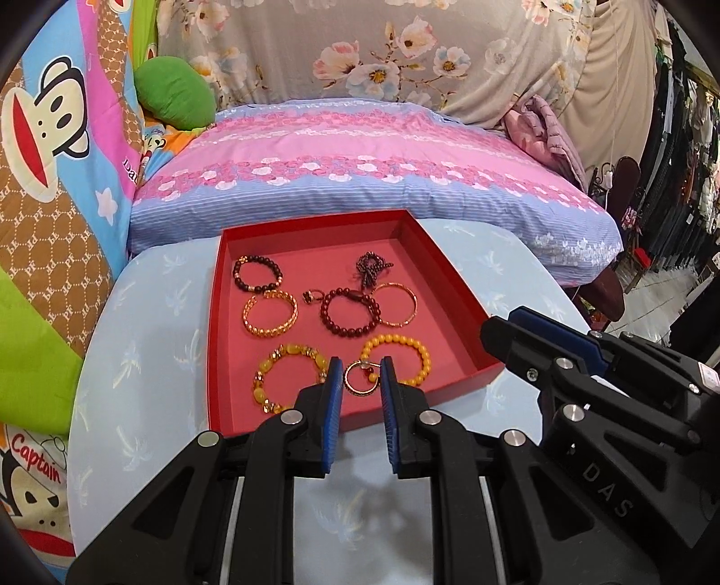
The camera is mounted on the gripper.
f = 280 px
* **viewer distance to pixel (536, 265):** 38.8cm.
* **shallower of pixel (375, 448) and pixel (212, 180):** Pixel (375, 448).
* **how much farther pixel (299, 107) is than pixel (436, 255):** 53.5cm.
* **pixel (209, 180) camera distance:** 42.0cm.
* **est. distance pixel (299, 107) to pixel (209, 180):** 64.2cm.
* **depth reading for pixel (286, 224):** 32.2cm.
* **estimated 3D distance, pixel (436, 255) to pixel (212, 180):** 40.4cm.
* **distance pixel (286, 224) to pixel (536, 265):** 38.7cm.
